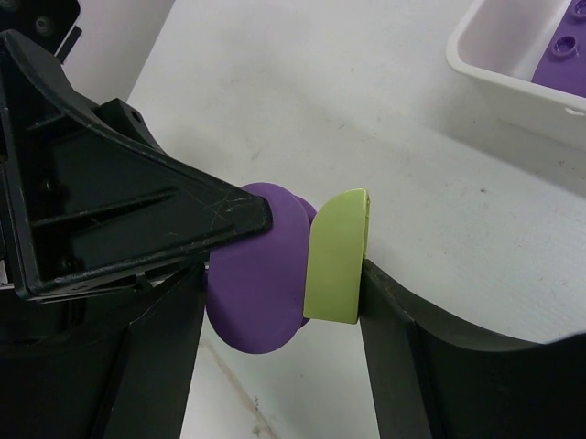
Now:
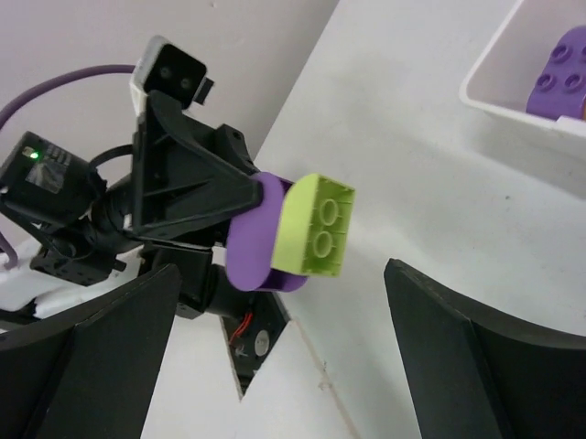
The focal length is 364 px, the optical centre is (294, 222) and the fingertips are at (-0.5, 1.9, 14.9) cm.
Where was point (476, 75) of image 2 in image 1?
[467, 30]
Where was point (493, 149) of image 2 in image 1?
[456, 128]
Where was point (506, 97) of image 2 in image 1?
[493, 64]
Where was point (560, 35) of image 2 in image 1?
out of view
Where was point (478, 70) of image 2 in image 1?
[470, 24]
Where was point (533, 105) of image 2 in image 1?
[545, 77]
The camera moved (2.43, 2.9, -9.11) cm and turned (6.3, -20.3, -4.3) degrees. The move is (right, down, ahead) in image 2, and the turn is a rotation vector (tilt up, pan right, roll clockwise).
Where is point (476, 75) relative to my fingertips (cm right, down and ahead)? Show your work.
In image 1: (467, 30)
Lens distortion: small
Without the rotation = (467, 30) rotated by (-6.3, 20.3, 4.3) degrees = (667, 54)
Parallax in x = 667 - 476 = 191 px
Pixels from centre = 667 - 294 = 373 px
Depth = (focal length × move right - pixels from centre × move ahead) / parallax = (364 × 2.43 - 373 × (-9.11)) / 191 = (884.52 - (-3398.03)) / 191 = 4282.55 / 191 = 22.4 cm
Right of the camera ≈ 11.4 cm
Down from the camera ≈ -9.2 cm
Offset = (right, down, depth) - fingertips = (11.4, -9.2, 22.4) - (-0.5, 1.9, 14.9) = (11.9, -11.1, 7.5) cm
Would closing now pinch that exact spot? no
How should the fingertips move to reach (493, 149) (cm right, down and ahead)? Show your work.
In image 1: (456, 128)
Lens distortion: small
Without the rotation = (456, 128) rotated by (-6.3, 20.3, 4.3) degrees = (650, 171)
Parallax in x = 650 - 493 = 157 px
Pixels from centre = 650 - 294 = 356 px
Depth = (focal length × move right - pixels from centre × move ahead) / parallax = (364 × 2.43 - 356 × (-9.11)) / 157 = (884.52 - (-3243.16)) / 157 = 4127.68 / 157 = 26.3 cm
Right of the camera ≈ 14.6 cm
Down from the camera ≈ -5.3 cm
Offset = (right, down, depth) - fingertips = (14.6, -5.3, 26.3) - (-0.5, 1.9, 14.9) = (15.1, -7.2, 11.4) cm
Would closing now pinch that exact spot? no
